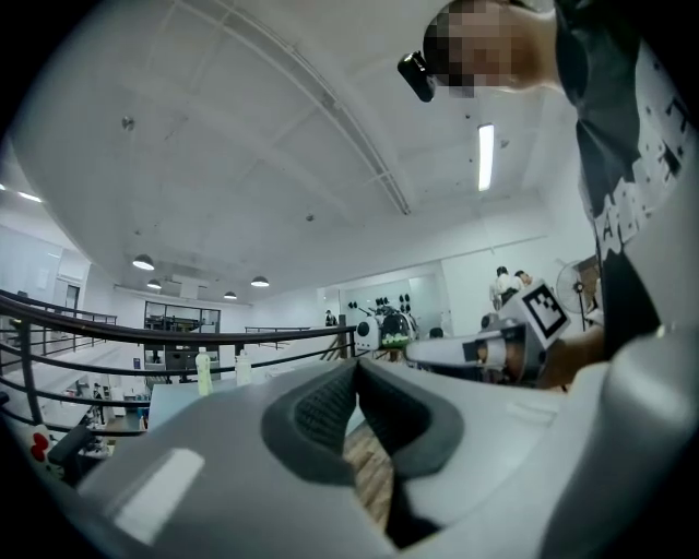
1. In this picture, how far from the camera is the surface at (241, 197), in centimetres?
approximately 289.2 cm
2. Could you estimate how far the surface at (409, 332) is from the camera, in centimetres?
approximately 192.4 cm
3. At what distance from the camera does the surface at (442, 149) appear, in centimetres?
approximately 215.6 cm
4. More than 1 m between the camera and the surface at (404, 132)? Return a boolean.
true
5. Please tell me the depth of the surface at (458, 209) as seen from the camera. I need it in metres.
approximately 3.227 m
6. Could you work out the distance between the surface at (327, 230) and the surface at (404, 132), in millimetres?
approximately 3163 mm
